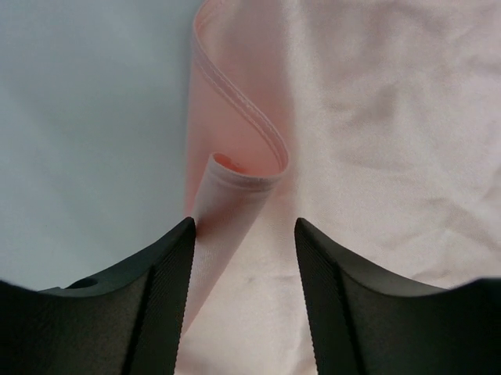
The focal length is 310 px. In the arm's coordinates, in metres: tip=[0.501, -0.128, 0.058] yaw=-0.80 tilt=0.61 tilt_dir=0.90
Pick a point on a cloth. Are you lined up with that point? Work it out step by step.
Cloth: pixel (347, 115)
Where the gripper would land if lowered vertically: (245, 222)
Gap right in the picture ≈ 0.052 m
Gap up in the picture ≈ 0.052 m
Picture right, in the arm's axes = (cos(yaw), sin(yaw)) = (cos(-0.80), sin(-0.80)) = (0.697, -0.717)
Picture up, in the arm's axes = (-sin(yaw), cos(yaw)) = (0.717, 0.697)
Move = gap right · picture right + gap up · picture up = 0.052 · (0.697, -0.717) + 0.052 · (0.717, 0.697) = (0.074, -0.001) m
Goal = tip + move = (0.501, -0.128) + (0.074, -0.001) = (0.575, -0.129) m
Distance to move = √(0.074² + (-0.001)²) = 0.074 m
Lined up (within 0.02 m)? 0.074 ≥ 0.02, so no
